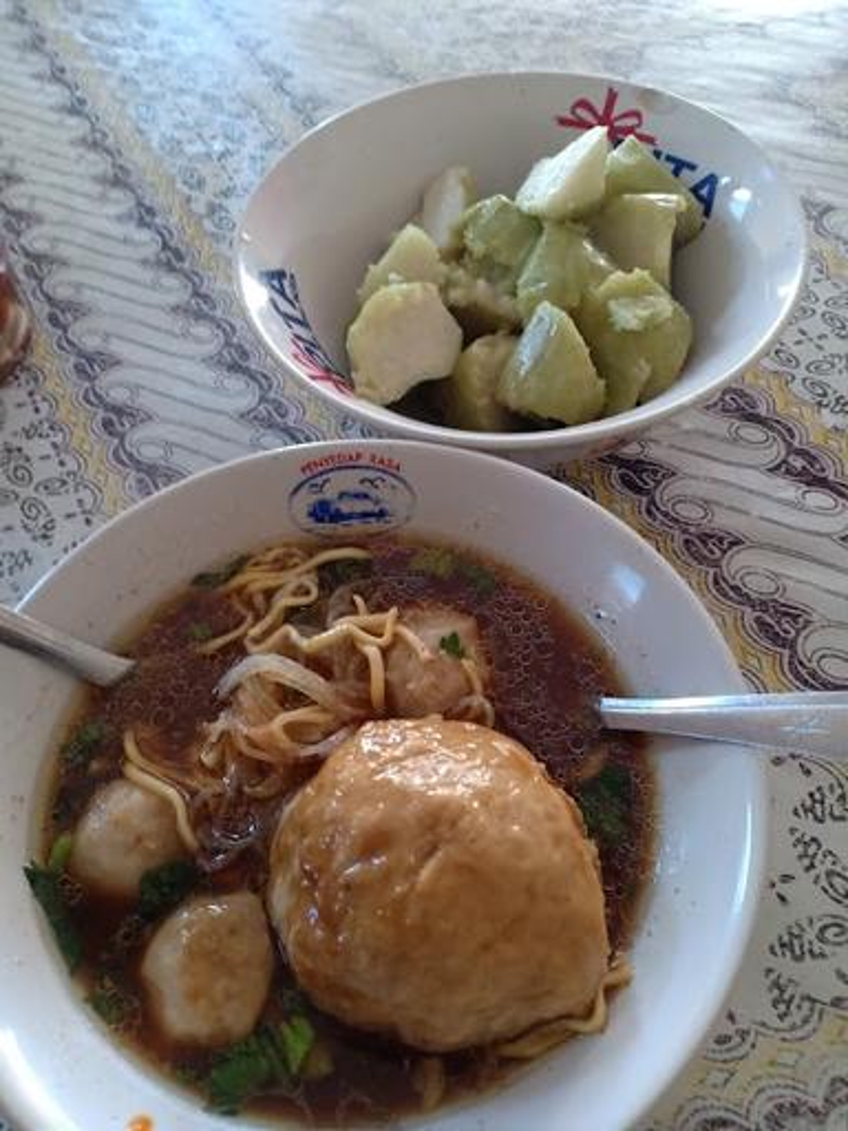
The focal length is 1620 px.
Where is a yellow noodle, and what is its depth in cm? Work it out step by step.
Location: (568, 1023)
Endpoints: (511, 1059), (632, 975)
Size in pixels = sqrt((632 - 511)^2 + (1059 - 975)^2) = 147 px
Real size: about 3.5 cm
Distance = focal length * real size / size in pixels = 1620 * 3.5 / 147 = 38.6 cm
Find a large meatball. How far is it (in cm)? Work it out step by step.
Location: (440, 886)
Endpoints: (308, 785), (590, 1006)
Size in pixels = sqrt((590 - 308)^2 + (1006 - 785)^2) = 358 px
Real size: about 8.2 cm
Distance = focal length * real size / size in pixels = 1620 * 8.2 / 358 = 37.1 cm
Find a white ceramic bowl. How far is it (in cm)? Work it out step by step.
Location: (502, 144)
Endpoints: (241, 228), (802, 233)
Size in pixels = sqrt((802 - 241)^2 + (233 - 228)^2) = 561 px
Real size: about 18.2 cm
Distance = focal length * real size / size in pixels = 1620 * 18.2 / 561 = 52.6 cm
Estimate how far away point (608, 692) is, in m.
0.438
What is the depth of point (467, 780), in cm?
37.7
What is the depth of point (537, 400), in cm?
47.3
